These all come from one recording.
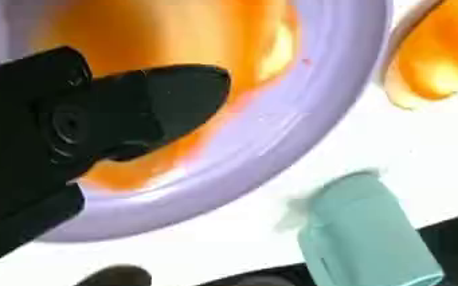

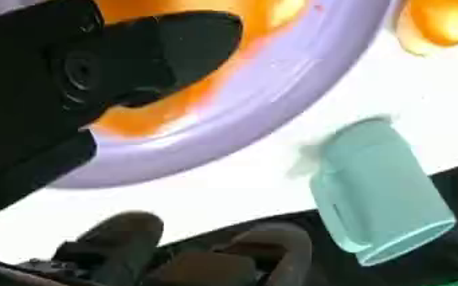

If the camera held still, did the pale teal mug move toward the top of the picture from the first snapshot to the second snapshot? Yes
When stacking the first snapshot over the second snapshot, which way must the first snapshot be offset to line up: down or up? Up
